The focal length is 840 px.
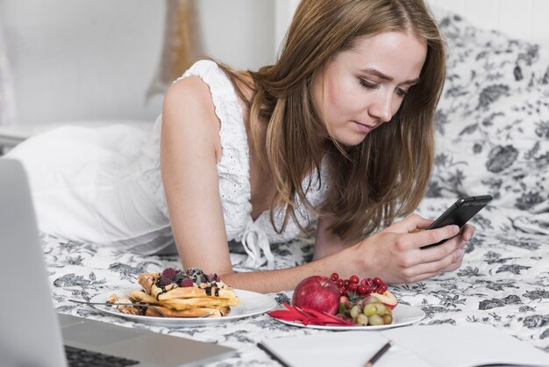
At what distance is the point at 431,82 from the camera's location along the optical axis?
1.77 metres

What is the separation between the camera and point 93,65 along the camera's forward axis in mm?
3307

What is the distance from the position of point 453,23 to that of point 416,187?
2.85ft

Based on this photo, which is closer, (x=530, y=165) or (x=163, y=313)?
(x=163, y=313)

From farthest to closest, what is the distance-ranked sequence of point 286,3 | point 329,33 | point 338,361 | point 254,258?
point 286,3 > point 254,258 > point 329,33 > point 338,361

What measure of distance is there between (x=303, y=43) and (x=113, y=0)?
178 cm

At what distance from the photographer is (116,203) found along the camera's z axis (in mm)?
2123

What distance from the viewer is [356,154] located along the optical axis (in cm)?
194

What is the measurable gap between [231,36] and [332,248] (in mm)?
1389

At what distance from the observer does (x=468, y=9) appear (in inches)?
112

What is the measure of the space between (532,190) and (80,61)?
74.4 inches

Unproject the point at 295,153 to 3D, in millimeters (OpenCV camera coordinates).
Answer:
(44, -64, 1771)

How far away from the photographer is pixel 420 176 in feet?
6.36

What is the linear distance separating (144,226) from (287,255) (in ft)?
1.21

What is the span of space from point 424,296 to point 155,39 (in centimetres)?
206

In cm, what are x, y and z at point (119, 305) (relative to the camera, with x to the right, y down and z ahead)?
(-24, 19, 128)

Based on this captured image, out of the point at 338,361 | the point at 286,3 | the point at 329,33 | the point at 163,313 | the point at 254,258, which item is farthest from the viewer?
the point at 286,3

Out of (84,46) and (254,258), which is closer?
(254,258)

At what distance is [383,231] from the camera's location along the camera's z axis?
160 cm

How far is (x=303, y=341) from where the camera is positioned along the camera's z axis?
108 centimetres

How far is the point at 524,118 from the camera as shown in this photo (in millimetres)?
2277

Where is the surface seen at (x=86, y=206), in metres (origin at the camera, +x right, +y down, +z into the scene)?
(-0.48, 0.06, 2.13)

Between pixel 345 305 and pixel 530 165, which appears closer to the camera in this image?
pixel 345 305
